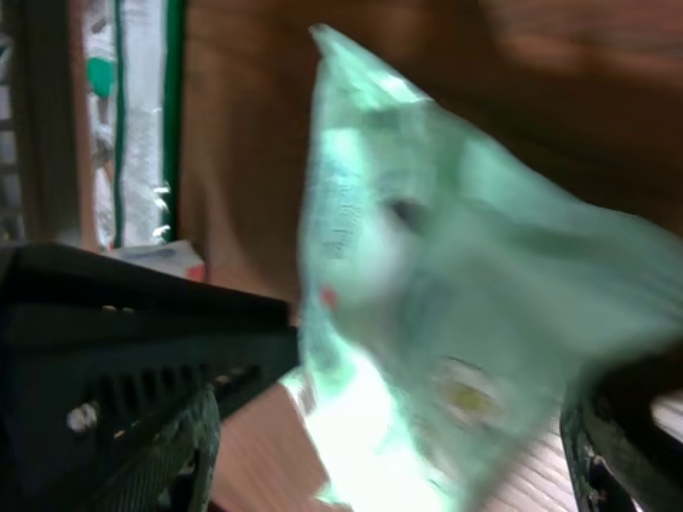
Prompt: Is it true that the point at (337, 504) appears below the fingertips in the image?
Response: yes

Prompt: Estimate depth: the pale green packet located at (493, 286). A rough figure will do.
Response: 4 in

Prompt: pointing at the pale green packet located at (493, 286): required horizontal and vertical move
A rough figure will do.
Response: right by 1 in, up by 1 in

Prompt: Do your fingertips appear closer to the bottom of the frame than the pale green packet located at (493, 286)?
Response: yes

